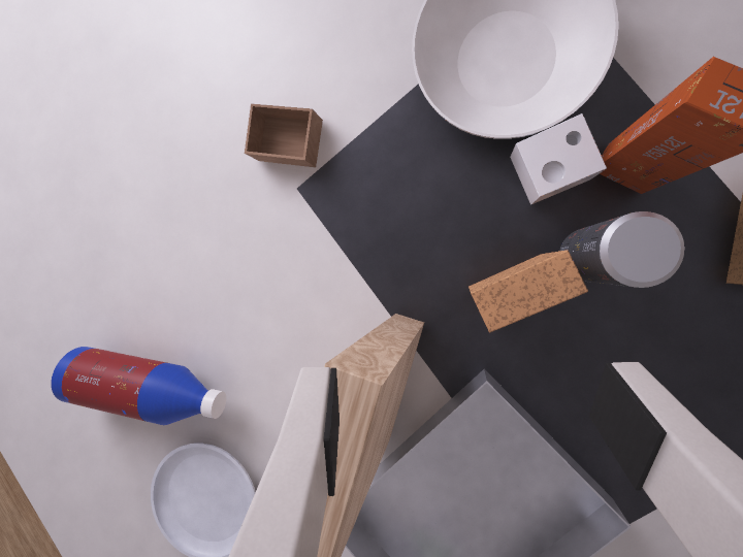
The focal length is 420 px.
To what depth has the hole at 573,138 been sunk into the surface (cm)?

1.3cm

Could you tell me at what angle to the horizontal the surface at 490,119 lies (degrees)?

31 degrees

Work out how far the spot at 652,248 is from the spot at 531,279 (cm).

8.1cm

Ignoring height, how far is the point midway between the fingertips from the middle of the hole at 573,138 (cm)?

17.7cm

